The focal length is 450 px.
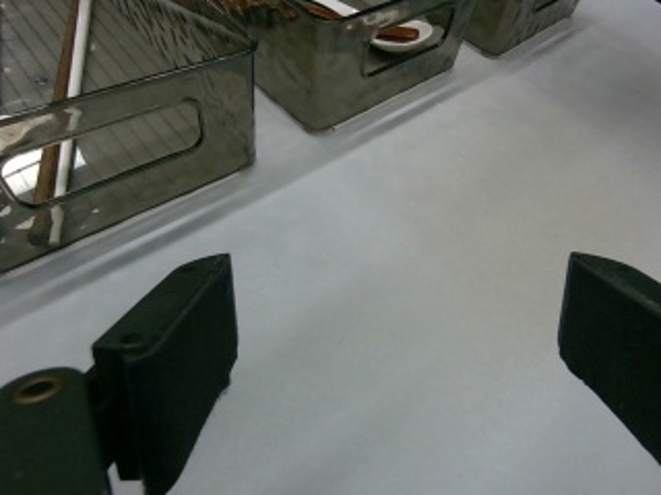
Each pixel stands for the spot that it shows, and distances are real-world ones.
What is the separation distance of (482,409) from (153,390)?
0.564ft

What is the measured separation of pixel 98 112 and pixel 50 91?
0.14m

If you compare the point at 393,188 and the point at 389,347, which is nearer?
the point at 389,347

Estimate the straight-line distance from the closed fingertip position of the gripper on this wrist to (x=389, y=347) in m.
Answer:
0.11

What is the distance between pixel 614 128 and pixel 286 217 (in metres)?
0.27

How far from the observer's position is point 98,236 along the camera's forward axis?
9.13 inches

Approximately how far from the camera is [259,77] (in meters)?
0.30

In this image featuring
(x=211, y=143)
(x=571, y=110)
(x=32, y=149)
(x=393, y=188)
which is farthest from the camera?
(x=571, y=110)

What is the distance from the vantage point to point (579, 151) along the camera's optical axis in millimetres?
312

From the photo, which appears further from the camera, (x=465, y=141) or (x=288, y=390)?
(x=465, y=141)

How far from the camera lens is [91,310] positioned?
8.27 inches

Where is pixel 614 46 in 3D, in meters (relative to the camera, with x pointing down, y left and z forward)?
(-0.193, -0.271, 0.406)

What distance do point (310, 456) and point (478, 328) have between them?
0.10 m

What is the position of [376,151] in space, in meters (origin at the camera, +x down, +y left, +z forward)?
(-0.062, -0.031, 0.289)

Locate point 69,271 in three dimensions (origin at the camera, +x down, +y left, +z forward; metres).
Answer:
(0.011, 0.123, 0.220)

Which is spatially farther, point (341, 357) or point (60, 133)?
point (341, 357)

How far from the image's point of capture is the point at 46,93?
284mm

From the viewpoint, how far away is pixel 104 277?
8.67 inches

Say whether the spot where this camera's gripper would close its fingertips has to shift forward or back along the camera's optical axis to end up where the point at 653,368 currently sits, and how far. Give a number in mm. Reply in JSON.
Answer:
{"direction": "back", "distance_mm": 43}

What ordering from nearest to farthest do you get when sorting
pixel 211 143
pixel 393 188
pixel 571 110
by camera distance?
pixel 211 143 → pixel 393 188 → pixel 571 110

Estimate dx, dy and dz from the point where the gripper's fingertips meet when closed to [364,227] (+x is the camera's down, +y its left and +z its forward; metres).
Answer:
(-0.019, -0.002, 0.140)

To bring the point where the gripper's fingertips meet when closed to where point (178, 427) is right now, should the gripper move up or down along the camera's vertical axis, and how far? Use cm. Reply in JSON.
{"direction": "down", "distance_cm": 2.2}

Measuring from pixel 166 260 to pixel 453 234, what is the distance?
156 millimetres

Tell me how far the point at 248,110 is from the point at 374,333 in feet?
0.43

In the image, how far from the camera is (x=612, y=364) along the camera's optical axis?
7.9cm

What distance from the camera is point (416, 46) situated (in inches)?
12.68

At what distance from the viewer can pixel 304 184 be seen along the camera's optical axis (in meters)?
0.27
